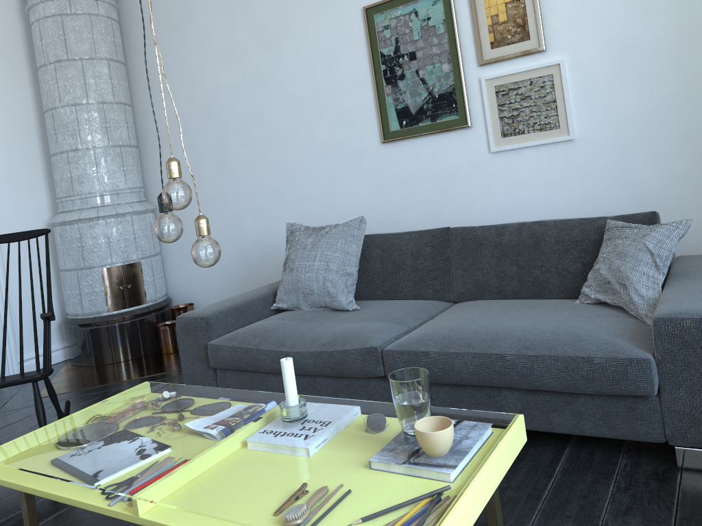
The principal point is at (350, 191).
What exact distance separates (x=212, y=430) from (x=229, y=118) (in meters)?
7.26

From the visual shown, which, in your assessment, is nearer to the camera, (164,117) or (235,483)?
(164,117)

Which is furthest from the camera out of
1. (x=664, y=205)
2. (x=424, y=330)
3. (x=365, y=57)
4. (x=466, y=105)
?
(x=365, y=57)

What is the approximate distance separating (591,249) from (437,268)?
75cm

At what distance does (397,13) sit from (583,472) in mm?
2508

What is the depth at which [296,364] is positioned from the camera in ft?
8.41

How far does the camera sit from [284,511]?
31.5 ft

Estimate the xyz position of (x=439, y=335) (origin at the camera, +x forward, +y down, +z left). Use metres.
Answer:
(2.32, 0.56, -0.34)

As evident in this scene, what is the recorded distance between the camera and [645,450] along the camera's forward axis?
200 cm

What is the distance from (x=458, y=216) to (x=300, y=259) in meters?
0.92

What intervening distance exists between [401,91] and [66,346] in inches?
123

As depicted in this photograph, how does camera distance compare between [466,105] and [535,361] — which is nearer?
[535,361]

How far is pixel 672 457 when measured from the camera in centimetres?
194

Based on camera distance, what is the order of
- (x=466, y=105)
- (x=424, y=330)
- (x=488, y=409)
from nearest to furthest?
(x=488, y=409) → (x=424, y=330) → (x=466, y=105)

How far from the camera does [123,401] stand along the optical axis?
930cm

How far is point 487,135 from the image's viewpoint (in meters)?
3.25

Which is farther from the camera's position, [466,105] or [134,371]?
[134,371]

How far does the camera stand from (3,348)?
117 inches

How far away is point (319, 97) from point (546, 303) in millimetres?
1921

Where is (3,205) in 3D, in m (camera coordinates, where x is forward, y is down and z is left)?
(4.25, 0.10, 2.45)

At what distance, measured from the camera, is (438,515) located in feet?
32.8

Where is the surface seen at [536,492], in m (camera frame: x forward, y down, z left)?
(1.85, 0.92, -0.57)

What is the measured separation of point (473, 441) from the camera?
10702mm
